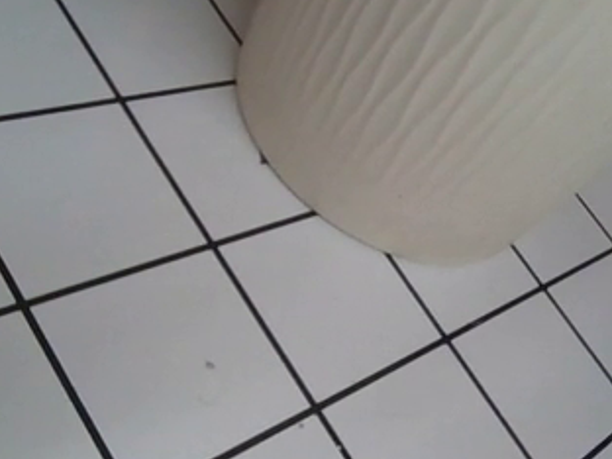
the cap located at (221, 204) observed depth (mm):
cap not found
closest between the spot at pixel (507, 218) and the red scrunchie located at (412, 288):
not in view
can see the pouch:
false
the spot at pixel (255, 101) vs the spot at pixel (338, 81) depth delta (mm):
58
bin position in the image:
(512, 20)
